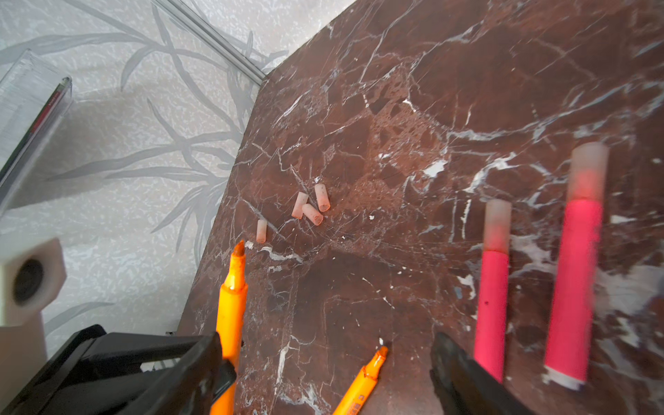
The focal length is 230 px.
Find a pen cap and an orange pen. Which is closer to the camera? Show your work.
Pen cap: pixel (589, 154), depth ≈ 14.5 cm
Orange pen: pixel (363, 385), depth ≈ 19.4 cm
Comparison: 14.5 < 19.4
Answer: pen cap
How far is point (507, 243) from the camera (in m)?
0.163
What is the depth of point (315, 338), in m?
0.261
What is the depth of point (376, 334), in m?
0.214
